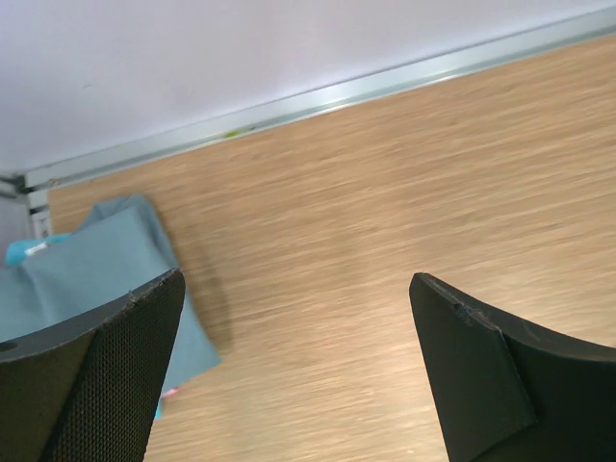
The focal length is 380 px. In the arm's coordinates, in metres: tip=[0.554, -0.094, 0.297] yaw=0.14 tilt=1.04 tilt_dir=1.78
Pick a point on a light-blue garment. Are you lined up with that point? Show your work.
Light-blue garment: pixel (118, 249)
Where the gripper would land if it went straight down: (331, 289)
Error right in the picture: about -0.209 m
Error up in the picture: about 0.039 m
Picture right, in the arm's axes = (cos(yaw), sin(yaw)) = (cos(0.14), sin(0.14)) = (0.990, 0.140)
Picture up, in the arm's axes = (-sin(yaw), cos(yaw)) = (-0.140, 0.990)
Move = error right * picture right + error up * picture up = -0.209 * (0.990, 0.140) + 0.039 * (-0.140, 0.990) = (-0.212, 0.009) m
New position = tip + move = (0.554, -0.094) + (-0.212, 0.009) = (0.342, -0.085) m
Distance to move = sqrt((-0.212)^2 + 0.009^2) = 0.212 m
Lined up (within 0.02 m)? 0.212 >= 0.02, so no
